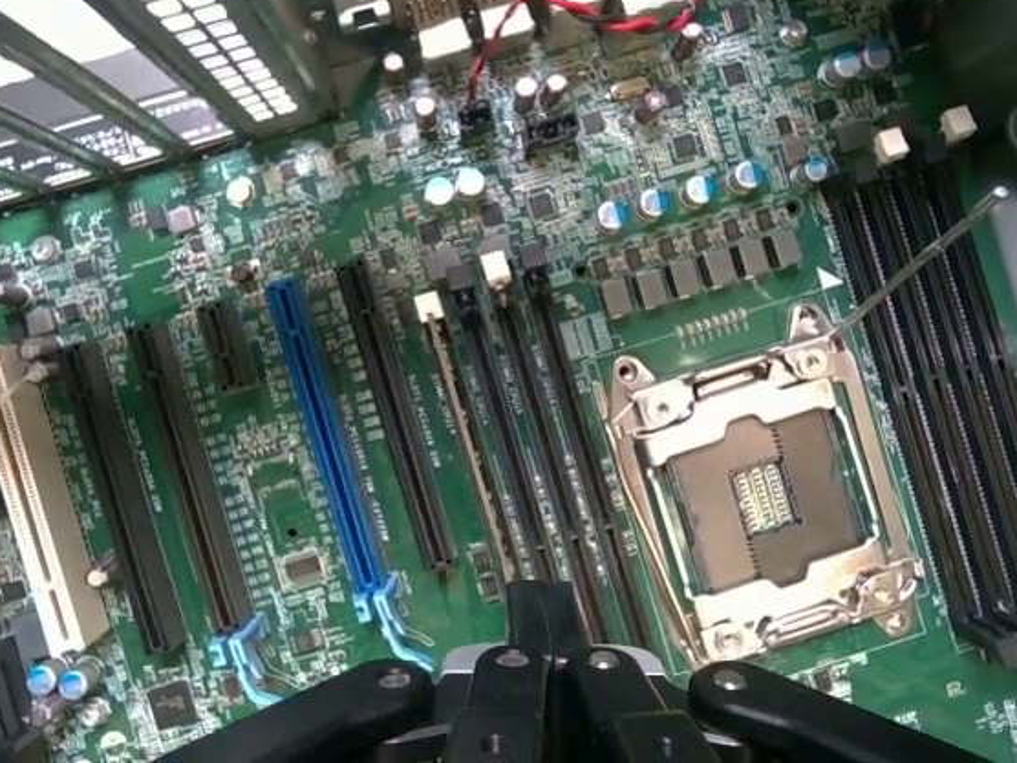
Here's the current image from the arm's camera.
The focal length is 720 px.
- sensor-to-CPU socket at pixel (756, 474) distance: 0.212 m
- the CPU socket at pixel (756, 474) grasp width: 0.076 m
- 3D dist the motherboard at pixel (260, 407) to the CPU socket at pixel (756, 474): 0.147 m
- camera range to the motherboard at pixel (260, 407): 0.209 m
